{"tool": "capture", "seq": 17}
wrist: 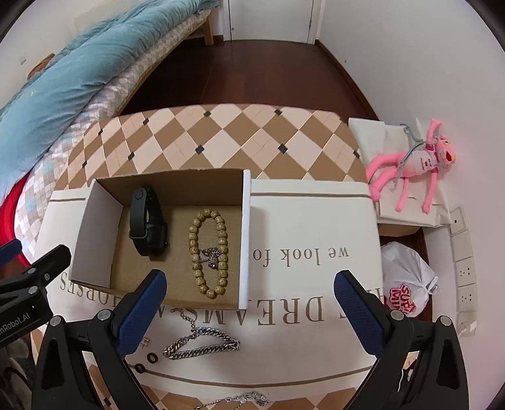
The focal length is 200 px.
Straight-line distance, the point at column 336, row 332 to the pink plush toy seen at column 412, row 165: 25 in.
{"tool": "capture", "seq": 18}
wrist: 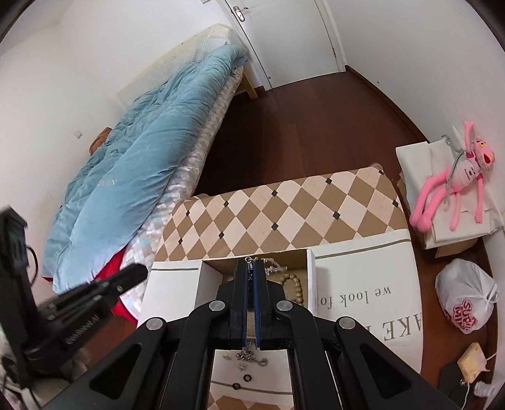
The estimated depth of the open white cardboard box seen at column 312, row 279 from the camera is 9 in.
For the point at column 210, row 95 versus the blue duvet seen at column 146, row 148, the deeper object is the point at column 210, row 95.
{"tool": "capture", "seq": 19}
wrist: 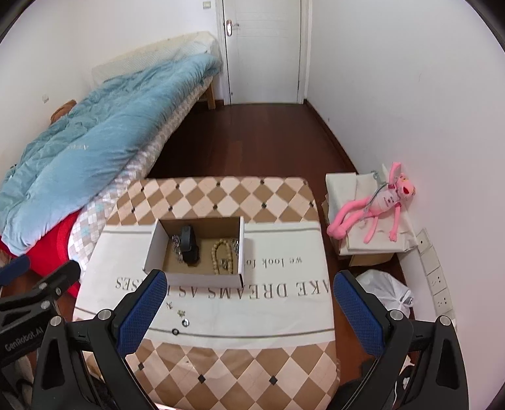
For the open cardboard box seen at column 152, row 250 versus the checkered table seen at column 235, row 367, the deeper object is the open cardboard box.
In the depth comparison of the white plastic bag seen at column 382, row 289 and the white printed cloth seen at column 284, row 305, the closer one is the white printed cloth.
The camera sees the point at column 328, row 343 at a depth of 11 in.
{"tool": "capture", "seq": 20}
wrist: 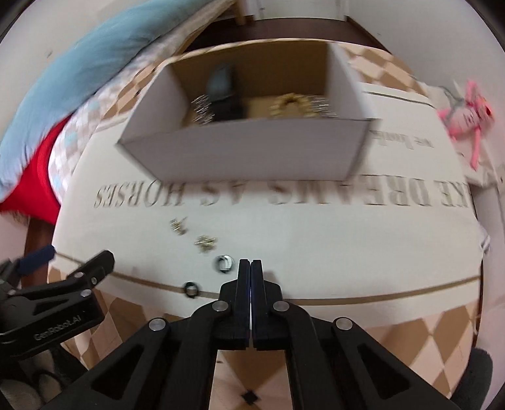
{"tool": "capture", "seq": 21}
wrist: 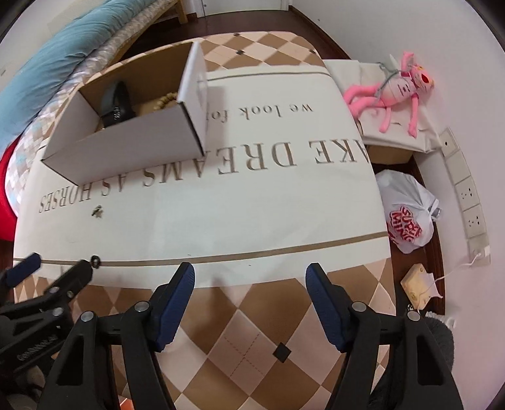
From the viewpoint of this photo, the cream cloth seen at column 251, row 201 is 7 in away.
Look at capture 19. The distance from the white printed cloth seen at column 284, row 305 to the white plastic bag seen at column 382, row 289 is 21 in.
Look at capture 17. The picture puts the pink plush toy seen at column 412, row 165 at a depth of 20 in.
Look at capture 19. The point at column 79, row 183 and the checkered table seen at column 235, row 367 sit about 24 in from each other.
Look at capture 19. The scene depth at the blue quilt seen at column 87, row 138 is 19 in.
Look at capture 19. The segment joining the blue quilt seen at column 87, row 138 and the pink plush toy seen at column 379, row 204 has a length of 45 in.
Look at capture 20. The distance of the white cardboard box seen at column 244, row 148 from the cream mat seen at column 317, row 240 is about 3 in.
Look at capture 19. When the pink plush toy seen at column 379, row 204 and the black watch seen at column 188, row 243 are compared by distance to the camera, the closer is the black watch.
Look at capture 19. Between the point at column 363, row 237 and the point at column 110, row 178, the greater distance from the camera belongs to the point at column 363, row 237.
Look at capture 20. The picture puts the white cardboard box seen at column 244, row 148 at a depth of 5 in.
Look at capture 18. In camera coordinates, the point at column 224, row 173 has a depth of 53 in.
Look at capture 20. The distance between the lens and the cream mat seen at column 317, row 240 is 6 in.
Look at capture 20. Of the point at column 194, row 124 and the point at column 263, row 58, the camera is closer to the point at column 263, row 58.
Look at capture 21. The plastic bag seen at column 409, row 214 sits 17 in from the camera.
